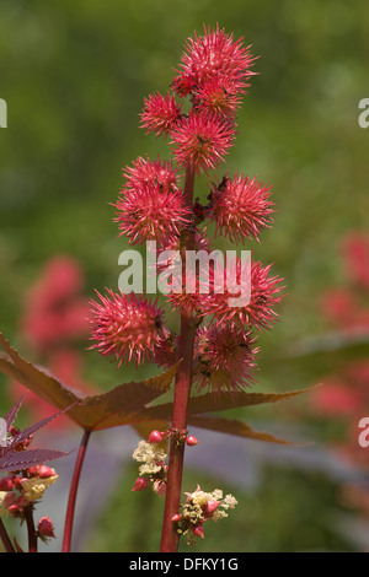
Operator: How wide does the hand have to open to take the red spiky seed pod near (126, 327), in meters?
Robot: That'd be about 0.029 meters.
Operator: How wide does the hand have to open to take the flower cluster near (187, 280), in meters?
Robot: That'd be about 0.070 meters.
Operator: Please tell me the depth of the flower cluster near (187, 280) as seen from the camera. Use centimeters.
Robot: About 47.1 centimeters.
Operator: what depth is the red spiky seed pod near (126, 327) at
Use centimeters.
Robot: 48.1 centimeters.
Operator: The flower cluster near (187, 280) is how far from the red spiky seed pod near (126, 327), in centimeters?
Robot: My estimate is 3.1 centimeters.
